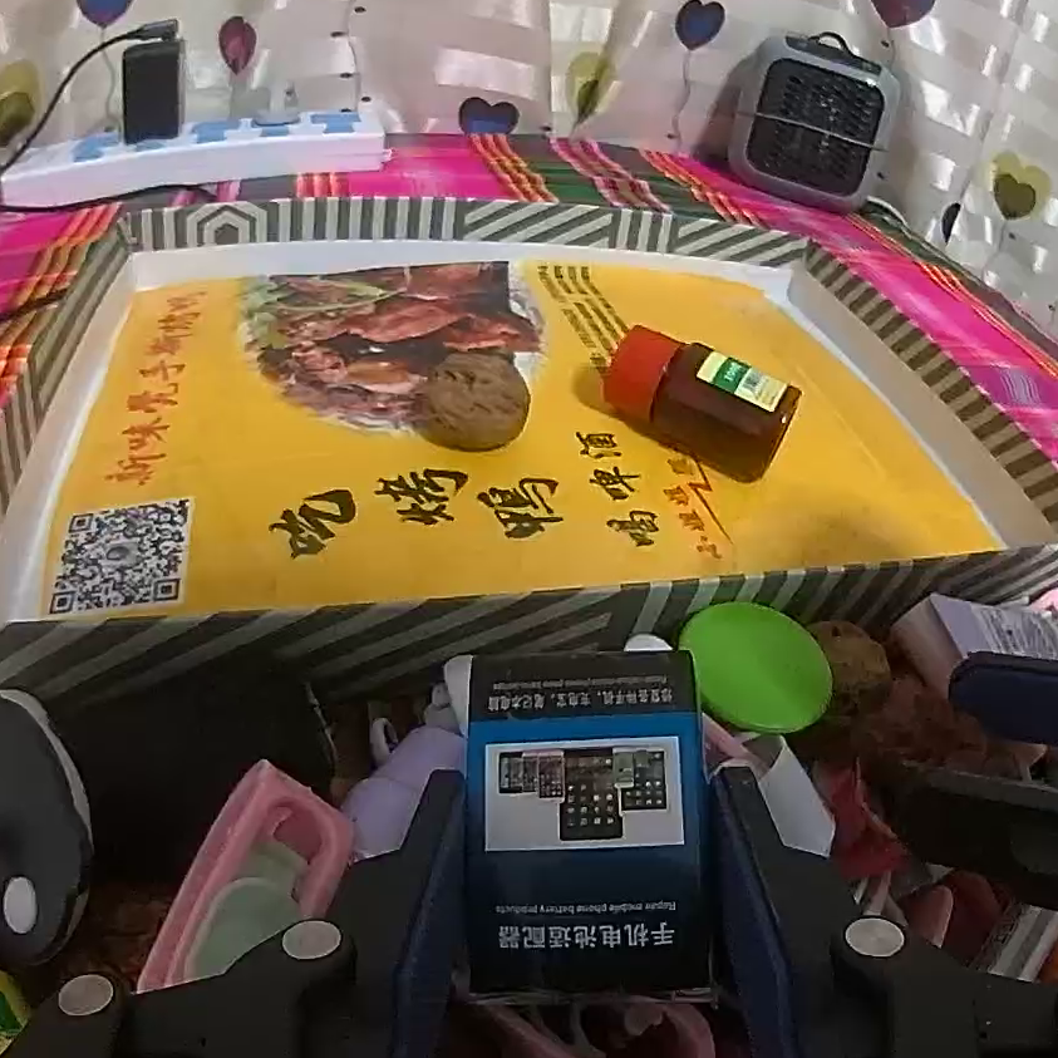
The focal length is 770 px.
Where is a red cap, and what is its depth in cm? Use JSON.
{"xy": [641, 360], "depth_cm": 22.4}
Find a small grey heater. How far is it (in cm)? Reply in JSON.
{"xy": [816, 111], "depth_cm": 48.4}
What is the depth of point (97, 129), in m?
0.408
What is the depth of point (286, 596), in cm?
17.4
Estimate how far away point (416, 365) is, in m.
0.248
